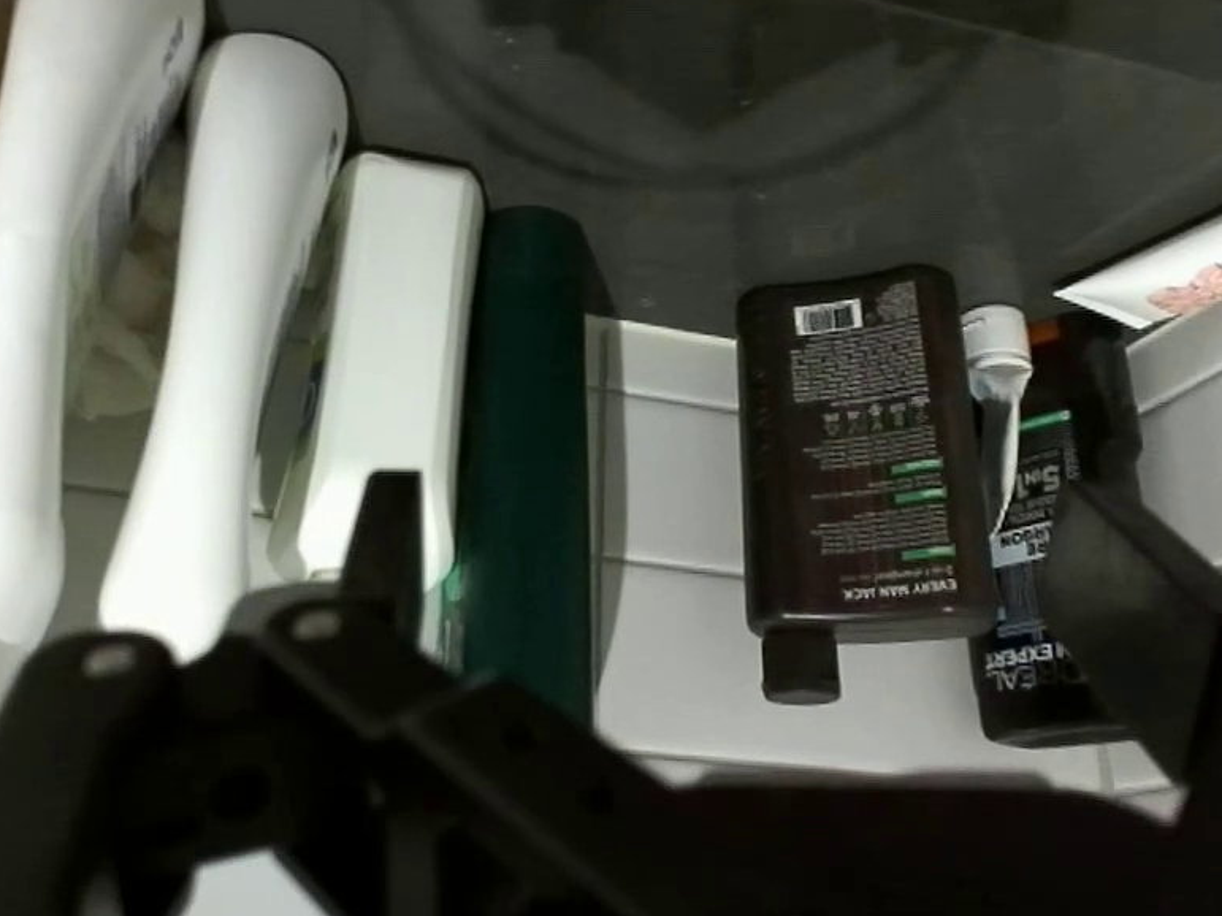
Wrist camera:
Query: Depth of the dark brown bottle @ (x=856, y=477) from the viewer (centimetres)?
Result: 41.9
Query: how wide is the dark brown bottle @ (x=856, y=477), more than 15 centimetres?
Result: no
